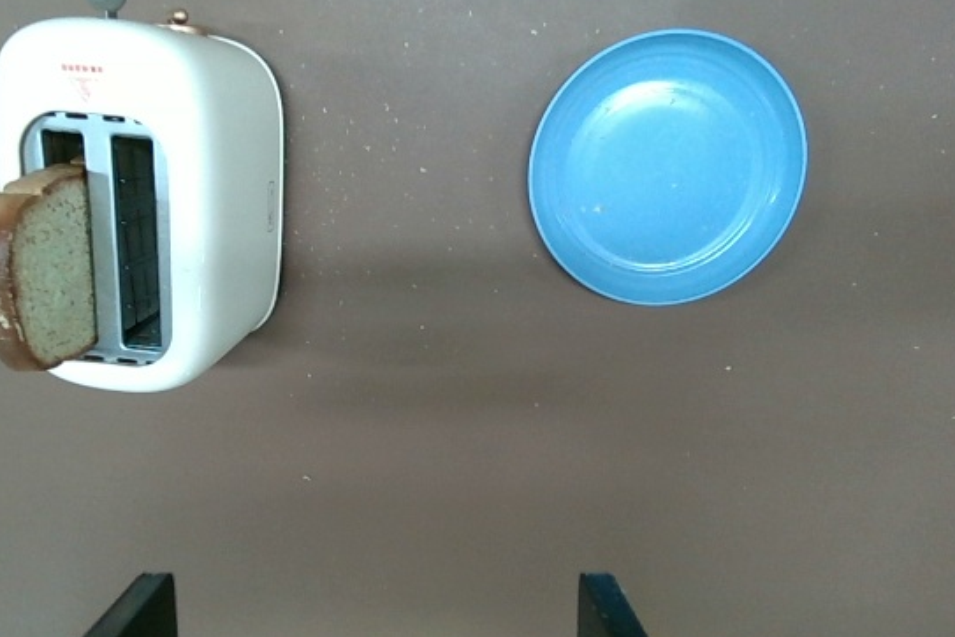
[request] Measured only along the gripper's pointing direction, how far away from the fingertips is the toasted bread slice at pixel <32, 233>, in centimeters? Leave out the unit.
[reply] 19.4
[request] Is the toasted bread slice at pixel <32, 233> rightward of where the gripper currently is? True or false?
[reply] false
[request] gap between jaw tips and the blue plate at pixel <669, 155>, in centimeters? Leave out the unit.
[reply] 43.9
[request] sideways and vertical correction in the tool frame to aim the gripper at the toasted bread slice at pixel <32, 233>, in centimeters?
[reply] left by 19.2, up by 9.5
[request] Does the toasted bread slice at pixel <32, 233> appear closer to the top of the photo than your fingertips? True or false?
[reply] true
